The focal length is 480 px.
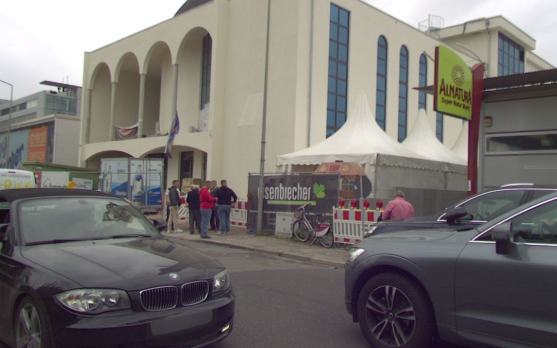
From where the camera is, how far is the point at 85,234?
5503mm

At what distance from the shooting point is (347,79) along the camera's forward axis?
84.9ft

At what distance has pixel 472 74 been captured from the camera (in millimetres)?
13766

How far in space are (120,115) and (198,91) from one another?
12.7 metres

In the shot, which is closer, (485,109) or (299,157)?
(485,109)

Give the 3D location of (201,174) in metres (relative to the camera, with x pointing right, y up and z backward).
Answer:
(-4.78, 0.02, -30.02)

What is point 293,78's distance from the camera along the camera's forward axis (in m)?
23.0

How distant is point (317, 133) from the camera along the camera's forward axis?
944 inches

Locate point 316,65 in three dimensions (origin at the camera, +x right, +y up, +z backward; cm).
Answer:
(191, 525, -2398)

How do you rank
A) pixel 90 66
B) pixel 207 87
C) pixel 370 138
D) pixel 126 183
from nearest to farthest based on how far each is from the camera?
pixel 370 138, pixel 126 183, pixel 207 87, pixel 90 66

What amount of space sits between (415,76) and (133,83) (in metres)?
24.0

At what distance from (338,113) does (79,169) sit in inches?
918

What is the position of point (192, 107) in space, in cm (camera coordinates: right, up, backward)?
(-560, 425, -3147)

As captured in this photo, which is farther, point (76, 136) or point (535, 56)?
point (535, 56)

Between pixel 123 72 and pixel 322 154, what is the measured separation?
89.8ft

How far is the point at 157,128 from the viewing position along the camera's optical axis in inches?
1384

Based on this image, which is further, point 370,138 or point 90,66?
point 90,66

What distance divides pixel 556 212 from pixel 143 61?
32.1 meters

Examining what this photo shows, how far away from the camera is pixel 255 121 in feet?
78.6

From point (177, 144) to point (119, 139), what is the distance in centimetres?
795

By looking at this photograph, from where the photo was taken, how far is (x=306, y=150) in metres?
20.4

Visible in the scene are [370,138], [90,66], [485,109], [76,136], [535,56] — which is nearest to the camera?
[485,109]

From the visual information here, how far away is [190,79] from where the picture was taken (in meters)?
31.7
